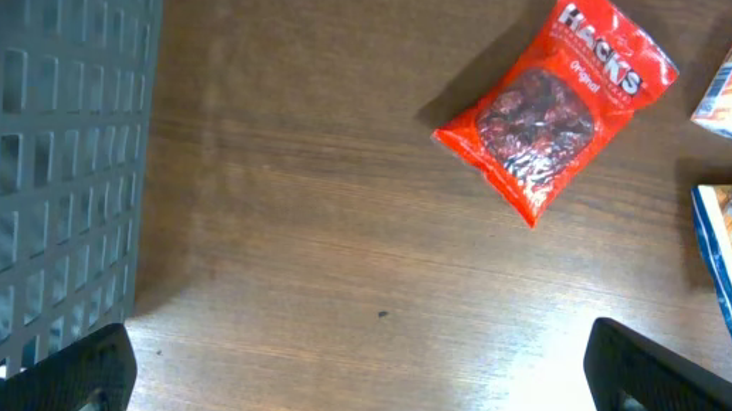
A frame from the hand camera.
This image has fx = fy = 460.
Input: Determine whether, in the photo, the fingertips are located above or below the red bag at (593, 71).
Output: Below.
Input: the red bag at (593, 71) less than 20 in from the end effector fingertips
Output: Yep.
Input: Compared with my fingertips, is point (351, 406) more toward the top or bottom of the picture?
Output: Bottom.
